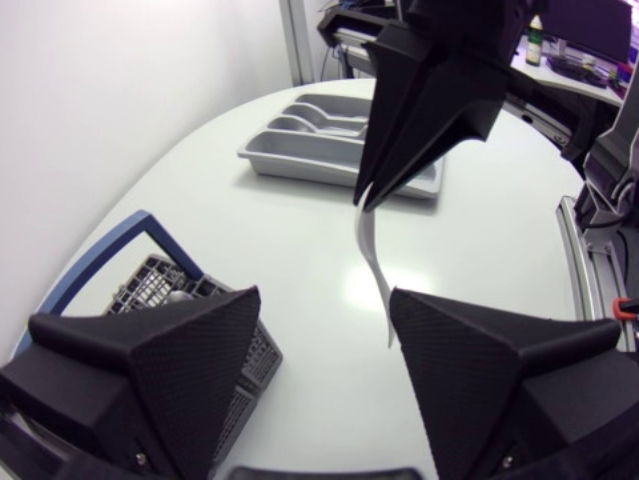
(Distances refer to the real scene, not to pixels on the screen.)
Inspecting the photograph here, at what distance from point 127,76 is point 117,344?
0.76 m

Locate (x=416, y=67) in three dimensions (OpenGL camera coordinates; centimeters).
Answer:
(4.3, 7.6, -11.3)

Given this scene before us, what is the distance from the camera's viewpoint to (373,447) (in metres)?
0.24

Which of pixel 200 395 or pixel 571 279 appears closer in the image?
pixel 200 395

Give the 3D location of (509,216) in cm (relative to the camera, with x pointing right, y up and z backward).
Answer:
(30.1, 3.2, -41.1)

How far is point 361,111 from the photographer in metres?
0.65

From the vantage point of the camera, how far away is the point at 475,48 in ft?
0.34

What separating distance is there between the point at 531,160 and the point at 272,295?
0.56 meters

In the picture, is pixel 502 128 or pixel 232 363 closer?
pixel 232 363

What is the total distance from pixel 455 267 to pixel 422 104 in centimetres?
30.5

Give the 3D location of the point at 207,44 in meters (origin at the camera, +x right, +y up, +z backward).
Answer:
(-0.346, 0.582, -0.728)

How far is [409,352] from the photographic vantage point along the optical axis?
9.0 centimetres

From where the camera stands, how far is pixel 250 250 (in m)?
0.44

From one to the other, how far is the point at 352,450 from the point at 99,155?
2.344ft

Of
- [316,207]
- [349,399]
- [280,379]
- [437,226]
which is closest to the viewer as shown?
[349,399]

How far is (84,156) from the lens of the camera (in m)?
0.49

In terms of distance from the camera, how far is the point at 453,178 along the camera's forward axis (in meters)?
0.49

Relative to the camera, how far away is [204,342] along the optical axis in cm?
6.4

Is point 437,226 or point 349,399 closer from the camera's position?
point 349,399

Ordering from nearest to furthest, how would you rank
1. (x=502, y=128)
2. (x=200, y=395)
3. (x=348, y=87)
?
(x=200, y=395)
(x=502, y=128)
(x=348, y=87)

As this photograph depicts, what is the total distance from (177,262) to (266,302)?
163mm

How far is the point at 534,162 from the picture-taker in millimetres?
493

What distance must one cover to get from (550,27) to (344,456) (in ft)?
6.10
